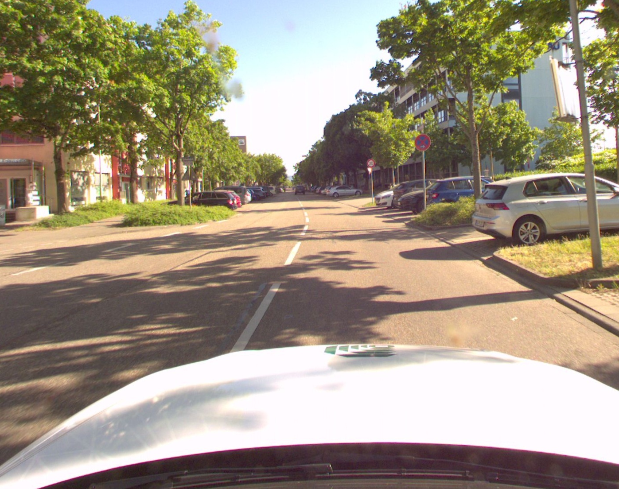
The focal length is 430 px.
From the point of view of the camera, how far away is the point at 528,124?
143ft

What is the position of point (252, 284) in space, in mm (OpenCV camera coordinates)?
(-831, 573, 6824)

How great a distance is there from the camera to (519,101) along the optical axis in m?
44.2

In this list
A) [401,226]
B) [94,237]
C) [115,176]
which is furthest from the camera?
[115,176]

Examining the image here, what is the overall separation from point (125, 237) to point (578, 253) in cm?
1447

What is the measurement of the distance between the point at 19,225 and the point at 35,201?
942 centimetres

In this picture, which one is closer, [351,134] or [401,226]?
[401,226]

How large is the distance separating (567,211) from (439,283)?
418 cm

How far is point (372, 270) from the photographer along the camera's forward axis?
24.6 ft

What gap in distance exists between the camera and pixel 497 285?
6.23 m

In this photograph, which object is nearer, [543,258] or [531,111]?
[543,258]

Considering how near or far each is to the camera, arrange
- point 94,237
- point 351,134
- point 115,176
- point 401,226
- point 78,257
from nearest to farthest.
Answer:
point 78,257, point 401,226, point 94,237, point 115,176, point 351,134

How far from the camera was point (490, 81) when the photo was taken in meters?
13.2

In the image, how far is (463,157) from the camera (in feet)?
142

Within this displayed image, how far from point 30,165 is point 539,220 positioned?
1186 inches

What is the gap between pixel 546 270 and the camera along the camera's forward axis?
623 centimetres

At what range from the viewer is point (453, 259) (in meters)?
8.39

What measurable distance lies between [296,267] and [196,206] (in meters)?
17.7

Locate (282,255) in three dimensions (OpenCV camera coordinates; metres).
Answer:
(-0.54, 0.20, 9.39)

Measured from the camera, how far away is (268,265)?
27.6 feet

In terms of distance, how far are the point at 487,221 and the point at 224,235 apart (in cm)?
848

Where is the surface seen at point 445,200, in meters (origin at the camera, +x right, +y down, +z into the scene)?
(5.43, -1.72, 16.46)
